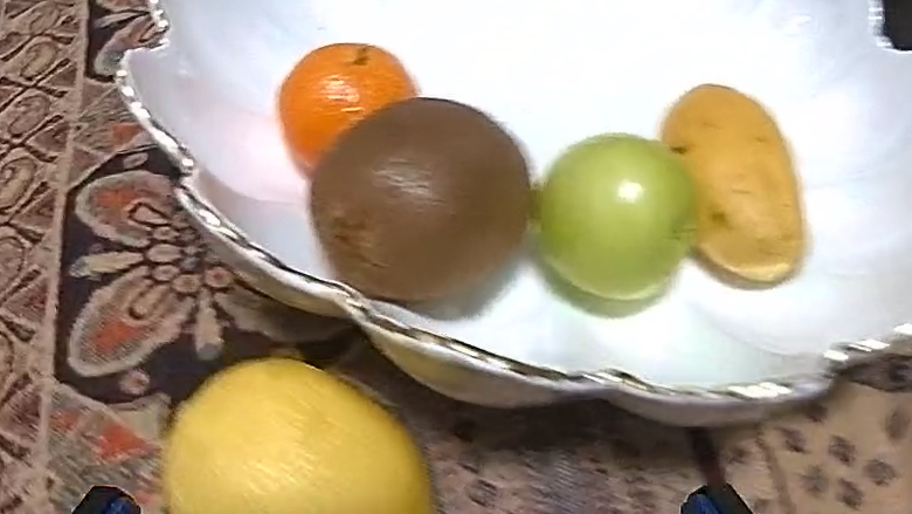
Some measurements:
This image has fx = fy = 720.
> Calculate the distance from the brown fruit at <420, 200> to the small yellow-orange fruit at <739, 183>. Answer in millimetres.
105 millimetres
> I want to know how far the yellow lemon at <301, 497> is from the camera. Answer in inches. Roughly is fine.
5 inches
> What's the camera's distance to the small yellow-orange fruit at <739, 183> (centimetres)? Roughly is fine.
21 centimetres
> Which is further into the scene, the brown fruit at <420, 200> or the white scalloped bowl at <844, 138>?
the white scalloped bowl
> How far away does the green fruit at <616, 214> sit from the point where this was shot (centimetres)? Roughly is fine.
19 centimetres
